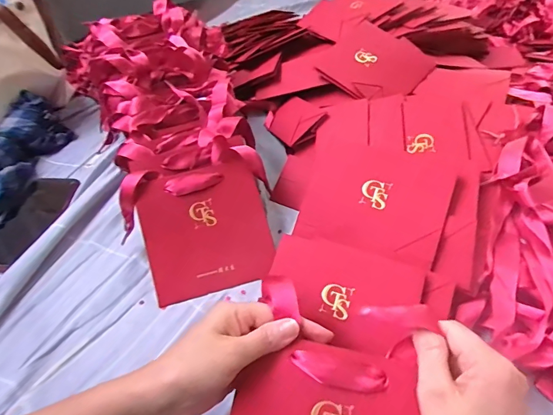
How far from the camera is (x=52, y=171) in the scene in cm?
57.9

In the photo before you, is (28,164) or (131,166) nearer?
(131,166)

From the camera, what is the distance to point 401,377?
0.929ft

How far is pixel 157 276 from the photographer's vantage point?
42.0cm

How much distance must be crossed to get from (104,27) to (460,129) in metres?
0.500

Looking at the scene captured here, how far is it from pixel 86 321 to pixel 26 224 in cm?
23.4

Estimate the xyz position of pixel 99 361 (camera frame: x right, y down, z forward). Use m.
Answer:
(-0.173, 0.151, 0.370)

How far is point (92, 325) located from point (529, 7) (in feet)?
3.298

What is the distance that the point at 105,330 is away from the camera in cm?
39.2

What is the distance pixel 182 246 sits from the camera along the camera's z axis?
1.422 feet

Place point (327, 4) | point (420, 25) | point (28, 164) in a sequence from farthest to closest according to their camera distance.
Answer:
point (327, 4) > point (420, 25) > point (28, 164)

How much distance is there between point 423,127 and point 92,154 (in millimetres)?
498

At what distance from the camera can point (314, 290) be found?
1.236ft

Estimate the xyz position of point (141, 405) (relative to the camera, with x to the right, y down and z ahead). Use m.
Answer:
(-0.091, 0.133, 0.255)

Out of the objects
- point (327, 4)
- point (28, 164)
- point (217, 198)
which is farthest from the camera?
point (327, 4)

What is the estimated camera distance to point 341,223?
0.414 metres

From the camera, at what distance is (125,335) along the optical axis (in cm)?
38.8

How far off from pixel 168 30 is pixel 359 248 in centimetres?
43.2

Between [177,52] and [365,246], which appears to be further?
[177,52]

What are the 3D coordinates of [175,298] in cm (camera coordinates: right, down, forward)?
(-11.1, 9.9, 41.8)

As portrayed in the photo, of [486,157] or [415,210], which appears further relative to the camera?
[486,157]

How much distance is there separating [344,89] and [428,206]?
0.853 feet

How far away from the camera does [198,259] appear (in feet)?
1.423
